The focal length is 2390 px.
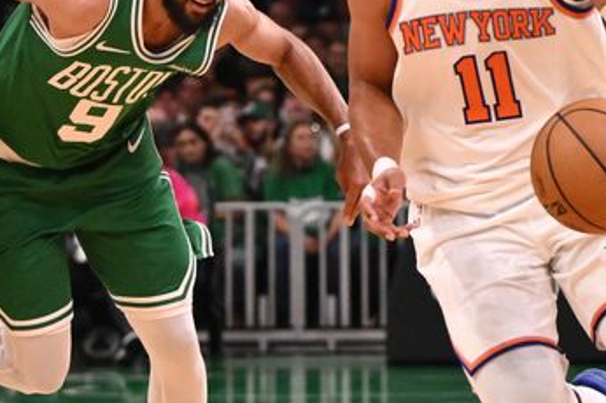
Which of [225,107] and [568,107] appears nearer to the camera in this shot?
[568,107]

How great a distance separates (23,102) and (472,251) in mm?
1348

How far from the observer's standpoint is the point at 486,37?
5.88 metres

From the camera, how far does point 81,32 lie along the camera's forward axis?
20.6 ft

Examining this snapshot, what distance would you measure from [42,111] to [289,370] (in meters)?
7.95

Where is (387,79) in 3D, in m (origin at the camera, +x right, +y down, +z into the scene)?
(0.22, -0.31, 6.10)

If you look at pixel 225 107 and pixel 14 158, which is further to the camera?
pixel 225 107

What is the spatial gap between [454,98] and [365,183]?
0.34 m

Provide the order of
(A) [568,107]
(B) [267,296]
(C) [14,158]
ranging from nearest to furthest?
(A) [568,107] < (C) [14,158] < (B) [267,296]

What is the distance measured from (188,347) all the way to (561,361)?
121 cm

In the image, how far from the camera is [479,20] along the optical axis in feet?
19.3

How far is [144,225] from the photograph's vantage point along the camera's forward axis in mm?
6674

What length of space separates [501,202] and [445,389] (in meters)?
6.75

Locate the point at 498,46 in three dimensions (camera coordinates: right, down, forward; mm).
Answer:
(482, -383, 5884)

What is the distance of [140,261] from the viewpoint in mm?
6613

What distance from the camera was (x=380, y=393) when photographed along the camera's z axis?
12546 mm

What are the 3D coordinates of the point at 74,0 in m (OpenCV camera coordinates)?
(-0.59, -0.52, 6.21)

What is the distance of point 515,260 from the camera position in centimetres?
592

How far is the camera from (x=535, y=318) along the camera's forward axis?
587 centimetres

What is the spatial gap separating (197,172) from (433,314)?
1.97 meters

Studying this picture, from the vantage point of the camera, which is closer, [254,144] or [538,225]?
[538,225]

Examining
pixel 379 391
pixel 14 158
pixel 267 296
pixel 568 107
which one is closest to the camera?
pixel 568 107

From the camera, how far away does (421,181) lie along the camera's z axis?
6.12m
